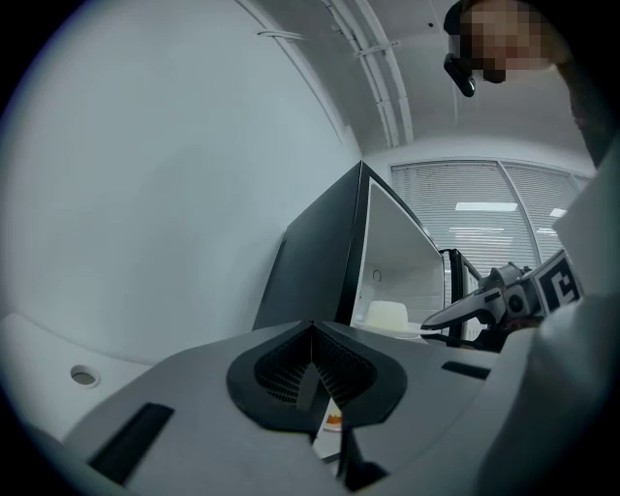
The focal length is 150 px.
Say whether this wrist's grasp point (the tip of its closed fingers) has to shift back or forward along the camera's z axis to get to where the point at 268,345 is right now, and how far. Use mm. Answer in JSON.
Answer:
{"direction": "back", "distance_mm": 41}

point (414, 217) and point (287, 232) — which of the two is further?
point (287, 232)

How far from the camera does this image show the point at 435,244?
34.0 cm

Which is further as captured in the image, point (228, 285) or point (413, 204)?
point (413, 204)

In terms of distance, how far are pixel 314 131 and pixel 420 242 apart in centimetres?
78.2

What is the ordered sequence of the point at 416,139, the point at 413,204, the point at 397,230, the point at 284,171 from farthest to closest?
1. the point at 416,139
2. the point at 413,204
3. the point at 284,171
4. the point at 397,230

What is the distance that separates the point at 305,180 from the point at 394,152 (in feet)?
4.28

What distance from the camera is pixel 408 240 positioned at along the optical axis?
0.33 metres

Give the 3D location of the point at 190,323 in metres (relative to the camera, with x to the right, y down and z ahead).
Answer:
(-0.270, 0.169, 0.258)

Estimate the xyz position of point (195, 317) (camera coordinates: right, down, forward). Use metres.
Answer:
(-0.263, 0.158, 0.269)

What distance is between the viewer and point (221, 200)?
337 mm

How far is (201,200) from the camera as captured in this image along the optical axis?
0.30m

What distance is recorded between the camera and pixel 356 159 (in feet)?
4.00

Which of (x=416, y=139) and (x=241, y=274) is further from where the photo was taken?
(x=416, y=139)

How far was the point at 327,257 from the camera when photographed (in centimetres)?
19.3

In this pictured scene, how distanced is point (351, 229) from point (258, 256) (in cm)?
32.5

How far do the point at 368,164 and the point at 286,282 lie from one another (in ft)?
5.17

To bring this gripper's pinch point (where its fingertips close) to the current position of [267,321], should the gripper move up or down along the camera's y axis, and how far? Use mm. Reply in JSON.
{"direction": "down", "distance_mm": 101}

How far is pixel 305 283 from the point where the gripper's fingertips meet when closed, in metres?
0.10

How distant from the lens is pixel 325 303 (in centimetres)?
15.7

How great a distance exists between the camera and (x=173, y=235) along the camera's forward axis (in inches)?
9.66

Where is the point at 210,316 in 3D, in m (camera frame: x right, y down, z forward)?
(-0.240, 0.165, 0.300)

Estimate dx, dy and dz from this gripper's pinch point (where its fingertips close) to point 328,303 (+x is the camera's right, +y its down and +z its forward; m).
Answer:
(0.013, 0.005, 0.041)

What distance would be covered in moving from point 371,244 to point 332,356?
35.6 cm

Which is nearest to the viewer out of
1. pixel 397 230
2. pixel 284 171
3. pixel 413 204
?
pixel 397 230

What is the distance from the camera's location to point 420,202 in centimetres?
96.0

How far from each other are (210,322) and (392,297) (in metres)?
0.55
